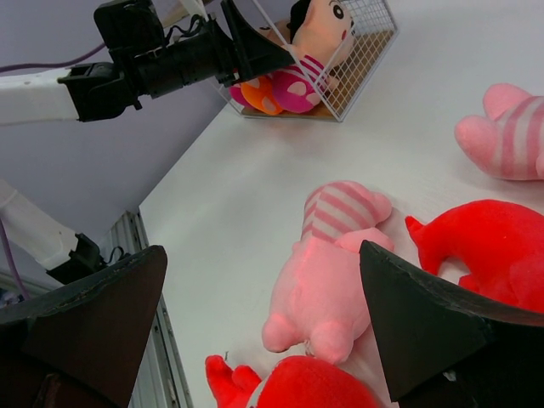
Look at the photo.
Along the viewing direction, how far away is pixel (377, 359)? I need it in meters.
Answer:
0.313 meters.
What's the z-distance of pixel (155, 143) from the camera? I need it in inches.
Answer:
33.9 inches.
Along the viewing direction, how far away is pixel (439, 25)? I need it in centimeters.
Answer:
50.7 centimeters.
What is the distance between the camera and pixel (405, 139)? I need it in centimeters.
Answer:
43.0 centimeters.
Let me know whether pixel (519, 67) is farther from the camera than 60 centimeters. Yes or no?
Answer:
No.
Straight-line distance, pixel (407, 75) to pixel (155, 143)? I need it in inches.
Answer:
24.6 inches.
